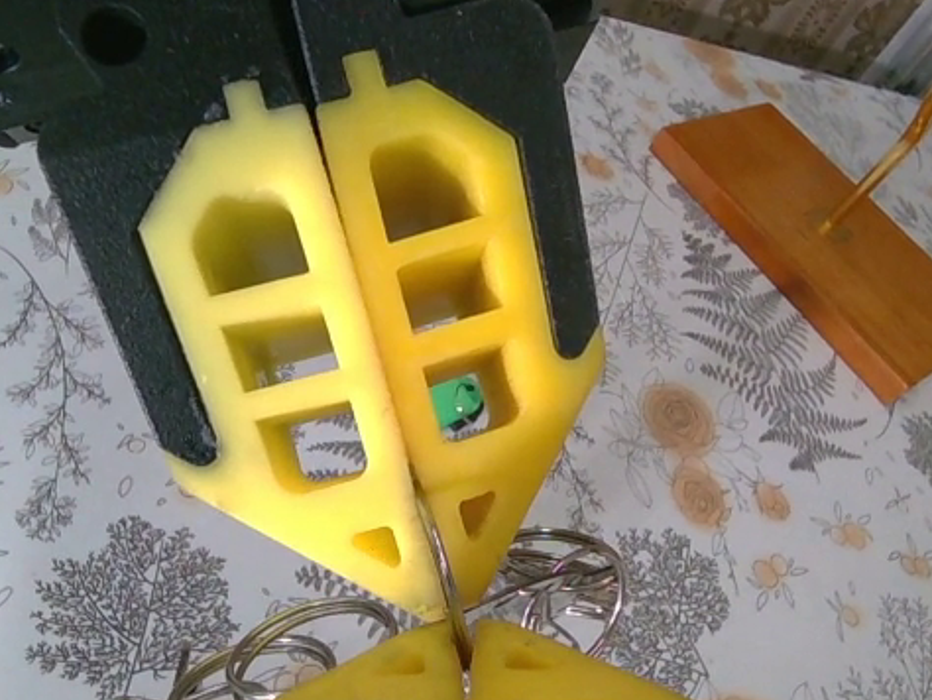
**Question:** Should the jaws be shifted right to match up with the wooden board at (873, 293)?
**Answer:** yes

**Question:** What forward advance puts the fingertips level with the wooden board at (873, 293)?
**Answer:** 353 millimeters

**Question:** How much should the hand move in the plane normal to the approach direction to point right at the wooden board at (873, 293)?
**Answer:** right by 248 millimeters; down by 77 millimeters

